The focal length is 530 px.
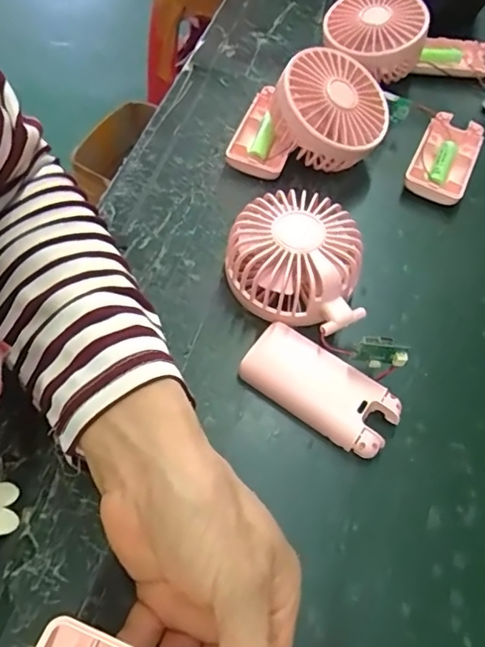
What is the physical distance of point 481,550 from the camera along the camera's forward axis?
0.281 metres

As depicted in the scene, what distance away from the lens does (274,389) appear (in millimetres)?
317

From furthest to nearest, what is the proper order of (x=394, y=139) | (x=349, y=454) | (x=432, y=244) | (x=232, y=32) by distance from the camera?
(x=232, y=32)
(x=394, y=139)
(x=432, y=244)
(x=349, y=454)

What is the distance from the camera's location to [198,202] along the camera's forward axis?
39.8cm

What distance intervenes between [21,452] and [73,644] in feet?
0.412

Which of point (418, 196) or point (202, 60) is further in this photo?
point (202, 60)

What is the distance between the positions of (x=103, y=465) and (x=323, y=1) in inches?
20.16

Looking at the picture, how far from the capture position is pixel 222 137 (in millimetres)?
428

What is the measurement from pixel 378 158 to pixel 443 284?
0.130 m

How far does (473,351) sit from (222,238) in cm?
18.7

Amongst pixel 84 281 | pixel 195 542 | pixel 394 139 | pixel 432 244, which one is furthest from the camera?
pixel 394 139

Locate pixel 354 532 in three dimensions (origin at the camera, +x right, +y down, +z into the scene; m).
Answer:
(0.060, 0.112, 0.284)

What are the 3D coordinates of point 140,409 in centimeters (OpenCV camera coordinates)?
(-4.3, 3.7, 22.6)

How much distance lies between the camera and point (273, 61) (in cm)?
47.9

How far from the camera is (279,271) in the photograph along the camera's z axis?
32.4cm

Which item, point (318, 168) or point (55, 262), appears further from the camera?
point (318, 168)

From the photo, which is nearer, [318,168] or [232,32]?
[318,168]

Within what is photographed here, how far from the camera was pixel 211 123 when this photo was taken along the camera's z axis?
437 mm

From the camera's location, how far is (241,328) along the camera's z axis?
348 millimetres

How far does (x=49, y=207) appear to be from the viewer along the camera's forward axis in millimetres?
289

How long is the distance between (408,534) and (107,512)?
163 mm

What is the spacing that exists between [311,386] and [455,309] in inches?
4.82

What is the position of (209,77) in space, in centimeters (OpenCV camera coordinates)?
(-2.9, -22.1, 47.1)
